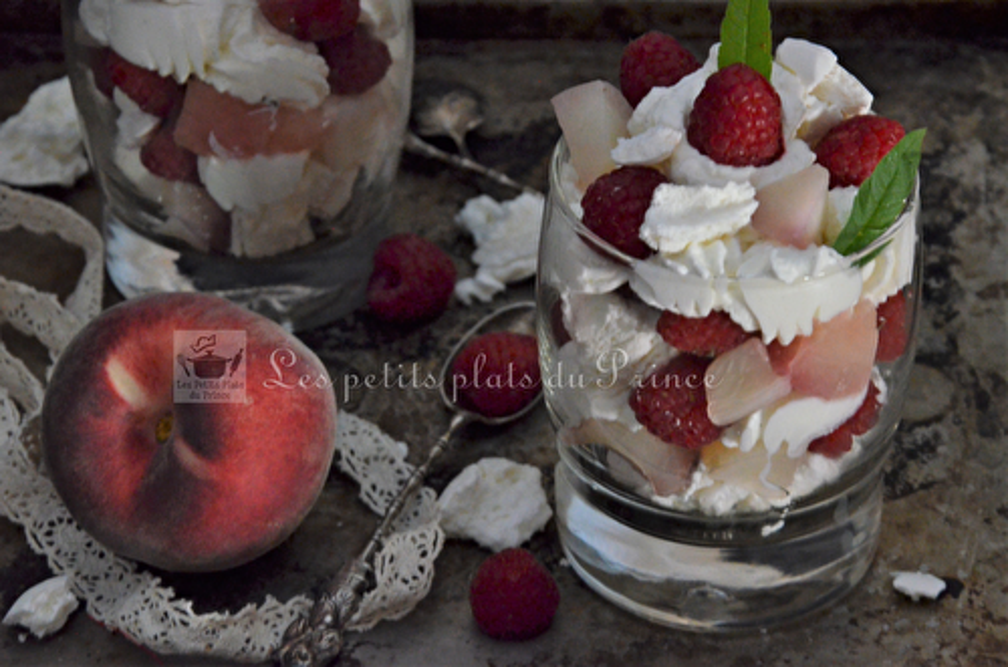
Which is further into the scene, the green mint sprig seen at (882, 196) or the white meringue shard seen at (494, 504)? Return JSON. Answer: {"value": "white meringue shard"}
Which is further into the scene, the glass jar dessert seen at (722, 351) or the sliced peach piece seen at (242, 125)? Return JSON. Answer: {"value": "sliced peach piece"}
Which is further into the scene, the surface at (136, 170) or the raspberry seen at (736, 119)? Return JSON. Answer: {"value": "surface at (136, 170)"}
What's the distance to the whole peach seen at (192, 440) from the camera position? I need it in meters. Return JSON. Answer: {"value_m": 0.456}
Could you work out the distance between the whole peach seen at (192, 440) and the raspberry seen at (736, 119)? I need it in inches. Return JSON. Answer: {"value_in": 5.9}
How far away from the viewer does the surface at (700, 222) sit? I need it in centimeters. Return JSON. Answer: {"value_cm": 40.0}
